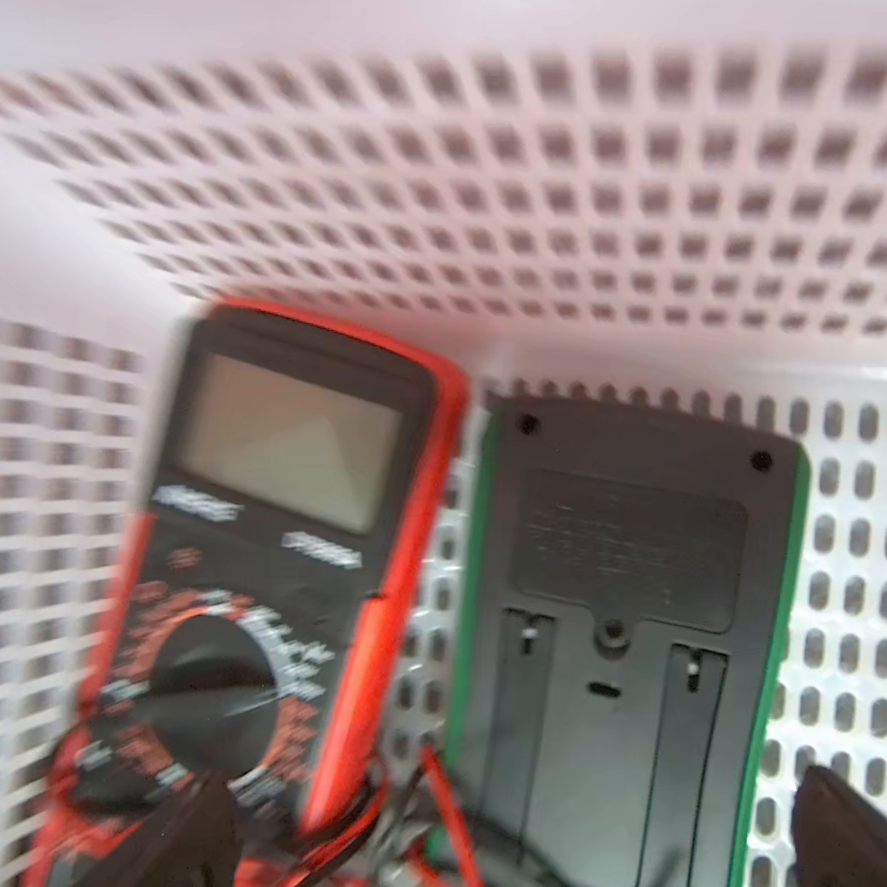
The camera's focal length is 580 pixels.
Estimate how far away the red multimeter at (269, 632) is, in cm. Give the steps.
Physical size ~ 8.4 cm
Edge pixels: (117, 584), (389, 671)
Size in pixels = sqrt((389 - 117)**2 + (671 - 584)**2) = 286 px
Distance from the camera = focal length * physical size / size in pixels = 580 * 8.4 / 286 = 17.0 cm
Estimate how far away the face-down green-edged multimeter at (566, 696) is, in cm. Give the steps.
Physical size ~ 7.9 cm
Edge pixels: (455, 680), (764, 725)
Size in pixels = sqrt((764 - 455)**2 + (725 - 680)**2) = 312 px
Distance from the camera = focal length * physical size / size in pixels = 580 * 7.9 / 312 = 14.7 cm
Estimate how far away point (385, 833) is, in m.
0.15
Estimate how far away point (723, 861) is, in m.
0.14
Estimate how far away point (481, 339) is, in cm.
18.2
